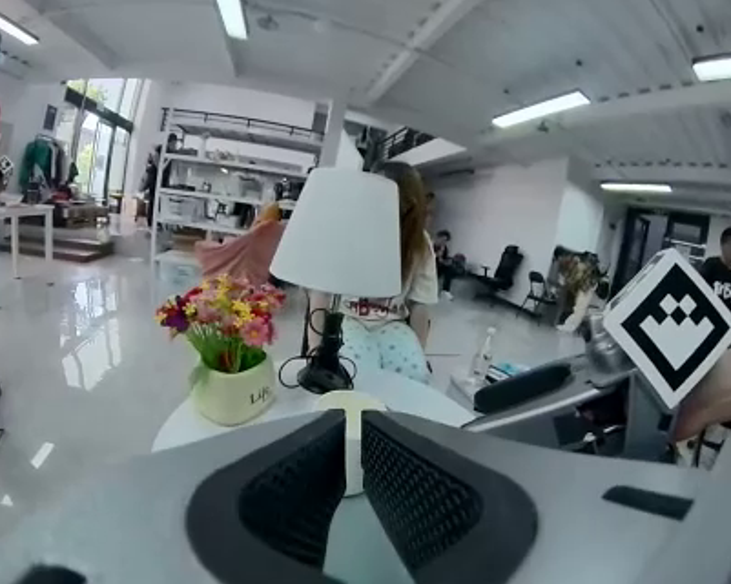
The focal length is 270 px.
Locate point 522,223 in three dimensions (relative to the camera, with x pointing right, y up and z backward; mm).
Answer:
(2857, 1219, -4553)

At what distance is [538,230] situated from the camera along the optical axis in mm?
4311

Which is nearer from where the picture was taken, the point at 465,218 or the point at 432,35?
the point at 432,35

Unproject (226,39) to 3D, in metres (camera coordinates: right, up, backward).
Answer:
(-1.462, 2.686, -2.066)

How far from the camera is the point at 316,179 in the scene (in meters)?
0.371

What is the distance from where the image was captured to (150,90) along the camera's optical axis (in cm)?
336.2

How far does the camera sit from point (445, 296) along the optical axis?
4.542 meters

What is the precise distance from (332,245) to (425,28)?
2788 mm

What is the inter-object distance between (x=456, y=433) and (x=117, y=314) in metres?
2.571

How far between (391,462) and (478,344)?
3.100 metres

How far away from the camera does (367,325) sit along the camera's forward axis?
1.002m

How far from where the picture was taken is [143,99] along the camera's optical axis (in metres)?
3.378

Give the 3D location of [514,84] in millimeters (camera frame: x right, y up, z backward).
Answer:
(1729, 2334, -2453)

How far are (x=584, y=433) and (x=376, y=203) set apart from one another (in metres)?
0.347

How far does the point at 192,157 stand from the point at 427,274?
10.625ft

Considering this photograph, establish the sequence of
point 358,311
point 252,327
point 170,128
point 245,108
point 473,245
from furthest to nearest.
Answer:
point 473,245, point 245,108, point 170,128, point 358,311, point 252,327

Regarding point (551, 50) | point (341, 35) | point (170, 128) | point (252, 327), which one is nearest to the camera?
point (252, 327)

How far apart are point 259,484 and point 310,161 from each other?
4.040 m

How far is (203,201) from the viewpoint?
3.010 m

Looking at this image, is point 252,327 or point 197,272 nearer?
point 252,327

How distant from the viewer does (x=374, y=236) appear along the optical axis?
0.381 metres

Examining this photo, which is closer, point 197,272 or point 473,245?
point 197,272

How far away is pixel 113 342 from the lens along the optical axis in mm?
1412
